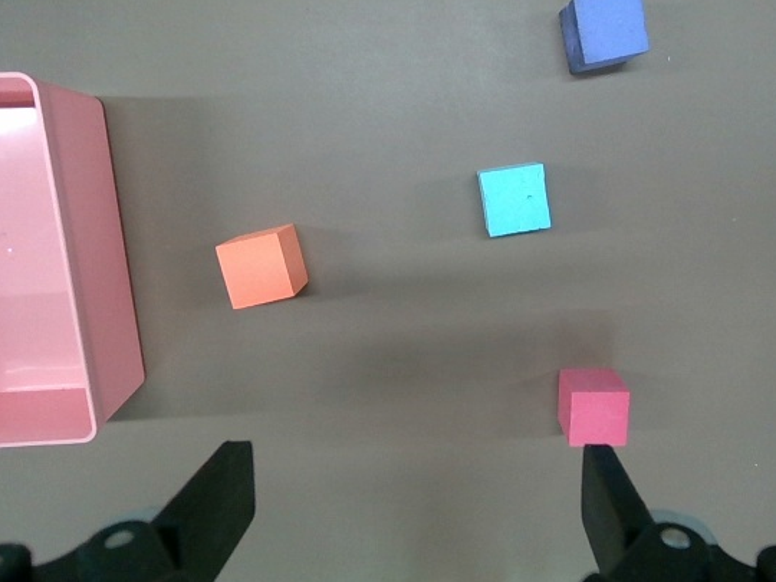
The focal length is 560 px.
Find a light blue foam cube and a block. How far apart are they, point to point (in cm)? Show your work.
Light blue foam cube: at (513, 190), depth ≈ 50.8 cm
Block: at (260, 262), depth ≈ 51.6 cm
Difference in the image plane ≈ 24.3 cm
Depth difference = 51.6 − 50.8 = 0.8 cm
Total distance = √(difference in the image plane² + depth difference²) = √(24.3² + 0.8²) = 24.3 cm
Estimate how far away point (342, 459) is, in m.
0.616
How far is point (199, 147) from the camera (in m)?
0.556
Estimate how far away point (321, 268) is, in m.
0.579
